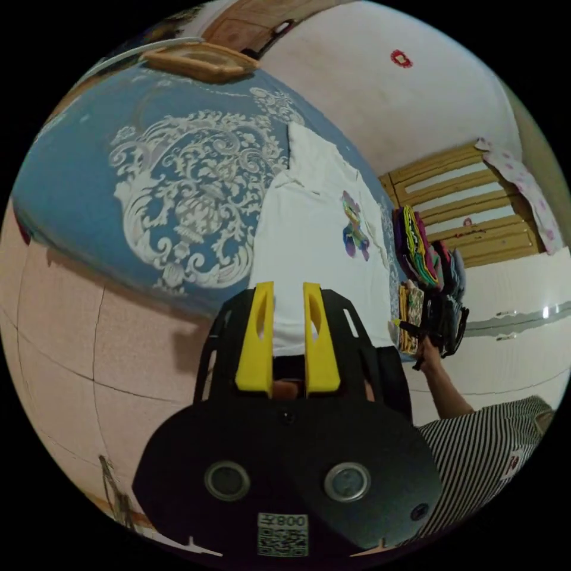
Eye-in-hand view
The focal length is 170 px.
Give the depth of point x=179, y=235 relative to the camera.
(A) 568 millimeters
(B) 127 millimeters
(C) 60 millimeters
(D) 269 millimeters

D

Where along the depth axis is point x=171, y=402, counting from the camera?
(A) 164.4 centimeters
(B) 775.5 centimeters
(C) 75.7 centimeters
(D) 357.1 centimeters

C

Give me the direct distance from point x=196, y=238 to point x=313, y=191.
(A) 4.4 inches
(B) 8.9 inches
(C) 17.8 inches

C

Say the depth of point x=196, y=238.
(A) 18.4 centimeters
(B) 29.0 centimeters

B

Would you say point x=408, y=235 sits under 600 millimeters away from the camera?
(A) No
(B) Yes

A

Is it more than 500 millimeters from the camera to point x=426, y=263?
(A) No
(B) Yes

B

